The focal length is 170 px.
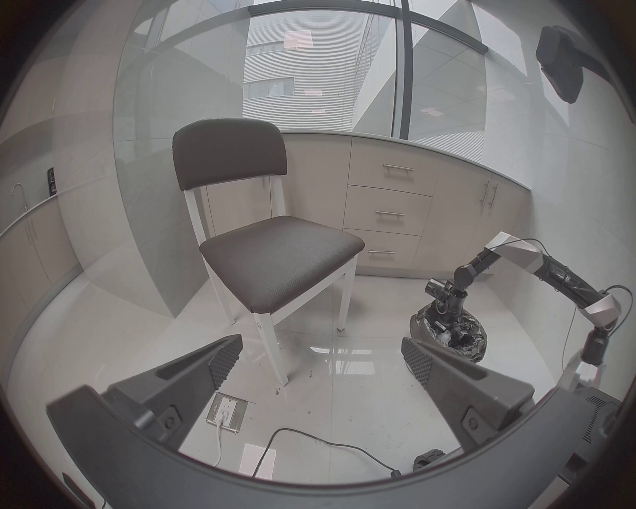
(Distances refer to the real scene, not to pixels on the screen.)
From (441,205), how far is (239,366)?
1.197 m

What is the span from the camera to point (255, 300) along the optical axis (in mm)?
285

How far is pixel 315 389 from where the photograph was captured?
0.505 m

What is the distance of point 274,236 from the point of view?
0.494m

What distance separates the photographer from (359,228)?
885 millimetres

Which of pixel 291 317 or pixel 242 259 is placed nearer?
pixel 242 259

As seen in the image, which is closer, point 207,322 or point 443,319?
point 443,319

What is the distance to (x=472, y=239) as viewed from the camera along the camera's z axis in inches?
33.37

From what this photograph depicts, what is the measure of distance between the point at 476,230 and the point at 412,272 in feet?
1.636

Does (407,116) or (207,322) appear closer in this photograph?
(207,322)

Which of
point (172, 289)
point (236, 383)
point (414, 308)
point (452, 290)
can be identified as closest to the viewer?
point (452, 290)

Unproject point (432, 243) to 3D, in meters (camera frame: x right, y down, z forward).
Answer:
(0.668, -0.068, 0.891)

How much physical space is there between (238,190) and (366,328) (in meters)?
0.930

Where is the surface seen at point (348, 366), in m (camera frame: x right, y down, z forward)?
(0.118, 0.430, 0.585)

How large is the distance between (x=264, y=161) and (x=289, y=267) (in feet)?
1.371

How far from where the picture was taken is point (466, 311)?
1.669ft

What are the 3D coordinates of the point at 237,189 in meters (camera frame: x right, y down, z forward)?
(-0.421, -0.339, 0.809)

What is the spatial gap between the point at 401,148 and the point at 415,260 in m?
0.634

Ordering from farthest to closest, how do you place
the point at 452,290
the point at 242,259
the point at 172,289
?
1. the point at 172,289
2. the point at 452,290
3. the point at 242,259

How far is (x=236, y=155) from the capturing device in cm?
46.0

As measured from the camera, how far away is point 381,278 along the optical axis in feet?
3.592

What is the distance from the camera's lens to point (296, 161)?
73.3 centimetres

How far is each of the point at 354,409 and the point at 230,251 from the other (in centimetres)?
62.5
